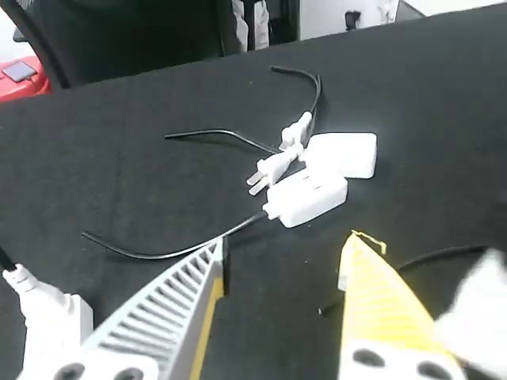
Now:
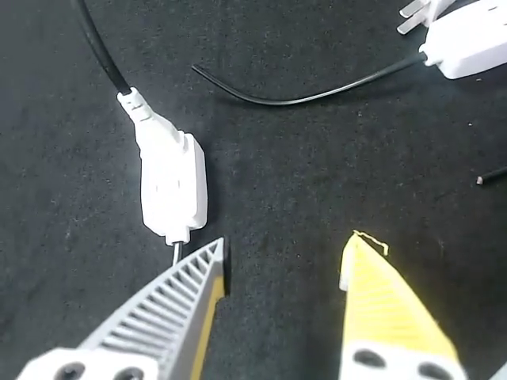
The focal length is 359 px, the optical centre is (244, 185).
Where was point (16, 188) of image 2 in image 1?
out of view
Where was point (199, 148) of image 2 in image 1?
[86, 306]
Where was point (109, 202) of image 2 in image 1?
out of view
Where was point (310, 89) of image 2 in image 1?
[186, 243]
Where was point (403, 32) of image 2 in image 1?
[253, 194]
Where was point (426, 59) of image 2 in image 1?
[268, 215]
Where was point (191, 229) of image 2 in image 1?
out of view
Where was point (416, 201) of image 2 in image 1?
[274, 331]
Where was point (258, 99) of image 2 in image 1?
[143, 255]
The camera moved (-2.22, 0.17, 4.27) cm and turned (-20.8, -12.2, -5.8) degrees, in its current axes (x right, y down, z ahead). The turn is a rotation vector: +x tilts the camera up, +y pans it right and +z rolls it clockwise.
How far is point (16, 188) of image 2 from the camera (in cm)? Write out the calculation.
In image 1: out of view, so can't triangulate
Estimated depth ≈ 22.3 cm
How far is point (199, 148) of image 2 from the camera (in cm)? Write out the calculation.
In image 1: (86, 306)
Lens distortion: small
Without the rotation = (86, 306) rotated by (20.8, 12.2, 5.8) degrees = (172, 157)
Parallax in x = 172 − 199 = -27 px
Pixels from centre = 172 − 244 = -72 px
Depth = (focal length × move right − pixels from centre × move ahead) ÷ parallax = (359 × (-2.22) − (-72) × 4.27) ÷ (-27) = (-796.98 − (-307.44)) ÷ (-27) = -489.54 ÷ (-27) = 18.1 cm
